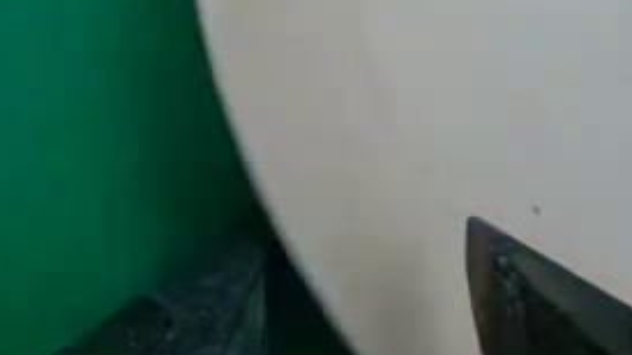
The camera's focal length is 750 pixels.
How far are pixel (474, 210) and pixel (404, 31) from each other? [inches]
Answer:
~1.2 in.
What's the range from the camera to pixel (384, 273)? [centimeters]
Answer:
~10.9 cm.
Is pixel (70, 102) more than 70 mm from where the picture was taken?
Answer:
Yes.
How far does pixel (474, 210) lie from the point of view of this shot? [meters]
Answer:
~0.119 m.
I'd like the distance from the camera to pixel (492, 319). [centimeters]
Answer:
~9.6 cm.
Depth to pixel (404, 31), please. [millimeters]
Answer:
~122 mm.
